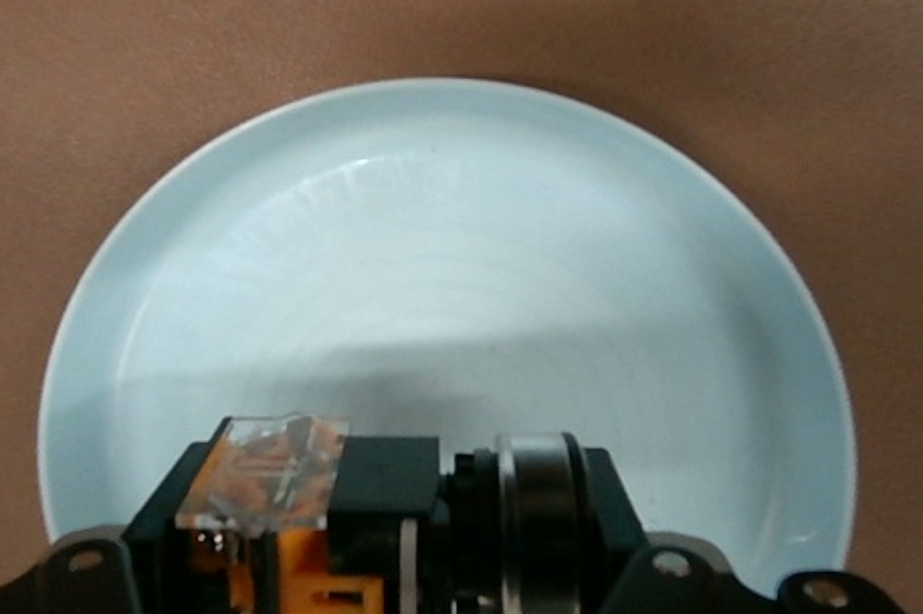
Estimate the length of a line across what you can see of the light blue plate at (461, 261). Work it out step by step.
True span ≈ 16.7 cm
Opposite edges: (75, 294), (835, 352)
Span in pixels = √((835 − 75)² + (352 − 294)²) = 762 px
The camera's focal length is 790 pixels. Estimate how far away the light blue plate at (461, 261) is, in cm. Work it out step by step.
Depth = focal length × true span ÷ span in pixels = 790 × 16.7 ÷ 762 = 17.3 cm
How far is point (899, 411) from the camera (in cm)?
18.7
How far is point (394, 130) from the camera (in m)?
0.170
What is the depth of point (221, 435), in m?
0.146
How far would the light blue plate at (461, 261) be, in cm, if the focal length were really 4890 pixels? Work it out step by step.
Depth = focal length × true span ÷ span in pixels = 4890 × 16.7 ÷ 762 = 107.2 cm
